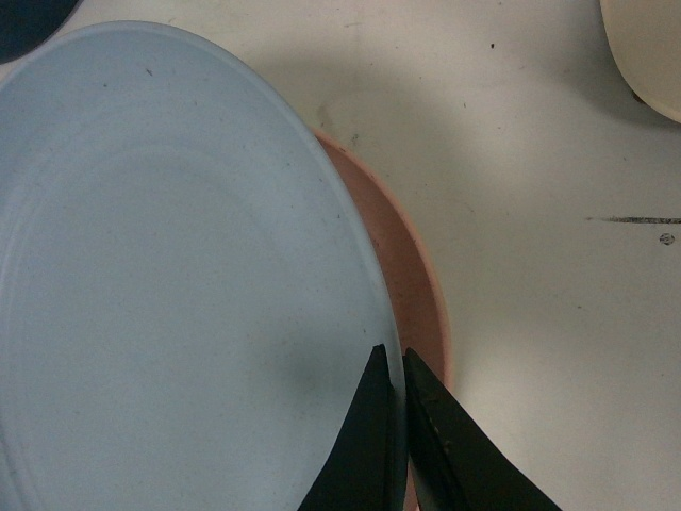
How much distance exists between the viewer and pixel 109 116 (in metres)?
0.15

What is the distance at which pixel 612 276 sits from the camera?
0.16 meters

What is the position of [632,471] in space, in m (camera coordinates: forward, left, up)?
(0.152, -0.106, -0.076)

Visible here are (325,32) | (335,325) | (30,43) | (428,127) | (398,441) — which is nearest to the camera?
(398,441)

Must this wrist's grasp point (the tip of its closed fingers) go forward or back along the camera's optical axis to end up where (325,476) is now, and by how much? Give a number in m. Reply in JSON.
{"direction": "back", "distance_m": 0.037}

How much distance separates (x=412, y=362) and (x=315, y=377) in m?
0.04

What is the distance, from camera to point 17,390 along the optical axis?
7.40 inches

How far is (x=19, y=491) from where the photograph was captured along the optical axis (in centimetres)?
18.2

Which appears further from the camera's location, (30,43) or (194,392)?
(30,43)

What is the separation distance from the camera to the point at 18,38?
272mm

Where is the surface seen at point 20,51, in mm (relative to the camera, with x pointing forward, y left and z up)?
(280, 214, 139)

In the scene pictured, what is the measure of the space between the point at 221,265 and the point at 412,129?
0.379ft

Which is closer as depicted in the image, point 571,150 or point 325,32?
point 571,150

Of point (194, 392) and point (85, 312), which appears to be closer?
point (194, 392)

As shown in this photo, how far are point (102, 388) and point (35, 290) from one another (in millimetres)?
59

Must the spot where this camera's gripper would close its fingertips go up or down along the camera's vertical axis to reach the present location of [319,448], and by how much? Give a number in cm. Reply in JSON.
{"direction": "down", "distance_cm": 3.0}

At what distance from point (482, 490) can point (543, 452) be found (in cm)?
12.1

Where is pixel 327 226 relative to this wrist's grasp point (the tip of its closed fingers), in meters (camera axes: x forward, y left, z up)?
(0.015, 0.012, 0.032)

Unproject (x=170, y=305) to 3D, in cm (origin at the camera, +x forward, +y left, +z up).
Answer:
(13.8, 5.6, -1.4)

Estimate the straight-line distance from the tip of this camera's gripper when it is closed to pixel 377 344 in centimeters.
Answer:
0.3

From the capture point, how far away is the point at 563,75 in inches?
7.31

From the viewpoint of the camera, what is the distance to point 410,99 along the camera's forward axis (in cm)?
20.3

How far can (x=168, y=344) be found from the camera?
138 mm

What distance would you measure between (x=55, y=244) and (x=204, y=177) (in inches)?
3.03

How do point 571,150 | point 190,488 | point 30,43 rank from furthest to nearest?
point 30,43
point 571,150
point 190,488

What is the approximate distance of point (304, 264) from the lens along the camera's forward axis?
0.408ft

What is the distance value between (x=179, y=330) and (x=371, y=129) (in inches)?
5.08
